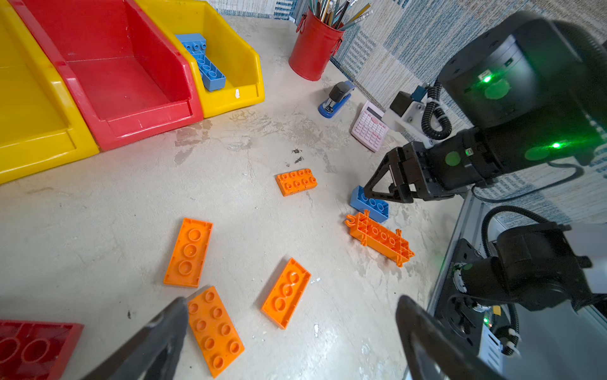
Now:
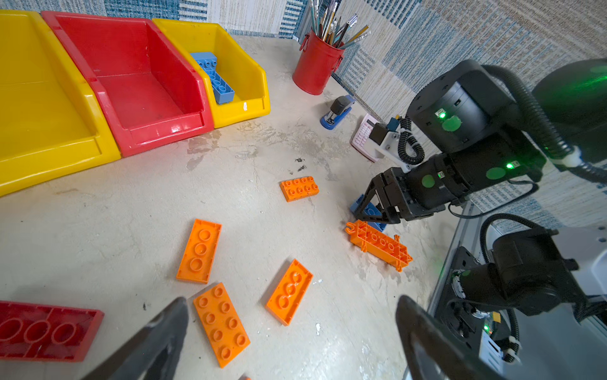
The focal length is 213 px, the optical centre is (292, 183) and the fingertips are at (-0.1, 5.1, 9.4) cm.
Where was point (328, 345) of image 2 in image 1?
[327, 346]
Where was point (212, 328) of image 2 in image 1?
[203, 335]
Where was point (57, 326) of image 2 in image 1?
[27, 343]
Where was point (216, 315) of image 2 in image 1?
[208, 321]
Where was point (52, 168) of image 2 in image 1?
[20, 165]
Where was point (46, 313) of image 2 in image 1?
[16, 329]
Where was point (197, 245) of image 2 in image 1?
[186, 247]
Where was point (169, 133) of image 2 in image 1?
[154, 124]
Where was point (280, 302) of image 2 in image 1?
[276, 305]
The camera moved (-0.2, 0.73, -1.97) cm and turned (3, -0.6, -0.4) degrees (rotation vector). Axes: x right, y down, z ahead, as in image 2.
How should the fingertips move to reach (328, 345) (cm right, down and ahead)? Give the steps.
In image 1: (327, 346)
Lens distortion: small
With the camera's turn undone = (327, 346) rotated by (-3, 0.6, 0.4) degrees = (330, 365)
Shift in y = 365 - 345 = 20 px
Pixels from centre = 365 - 183 = 182 px
Depth = (focal length * move down - pixels from centre * move ahead) / shift = (213 * 0.73 - 182 * (-1.97)) / 20 = (155.49 - (-358.54)) / 20 = 514.03 / 20 = 25.7 cm
Right of the camera ~ 4.5 cm
Down from the camera ~ 18.3 cm
From the fingertips = (right, down, depth) - fingertips = (4.5, 18.3, 25.7) - (-0.1, 5.1, 9.4) = (4.6, 13.2, 16.3) cm
Between the fingers? no
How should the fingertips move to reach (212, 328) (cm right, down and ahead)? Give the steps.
In image 1: (203, 335)
Lens distortion: small
With the camera's turn undone = (203, 335) rotated by (-3, 0.6, 0.4) degrees = (201, 351)
Shift in y = 351 - 328 = 23 px
Pixels from centre = 351 - 183 = 168 px
Depth = (focal length * move down - pixels from centre * move ahead) / shift = (213 * 0.73 - 168 * (-1.97)) / 23 = (155.49 - (-330.96)) / 23 = 486.45 / 23 = 21.1 cm
Right of the camera ~ -7.9 cm
Down from the camera ~ 13.5 cm
From the fingertips = (right, down, depth) - fingertips = (-7.9, 13.5, 21.1) - (-0.1, 5.1, 9.4) = (-7.8, 8.4, 11.7) cm
Between the fingers? no
